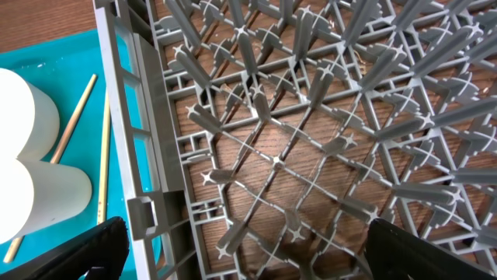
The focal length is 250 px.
can u tell if the cup at x=39, y=203 is left or right of gripper
Return JSON.
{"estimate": "left"}
Looking down the gripper's axis, how far ahead of the tips is the cup at x=39, y=203 (cm)? Return JSON.
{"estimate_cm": 10.0}
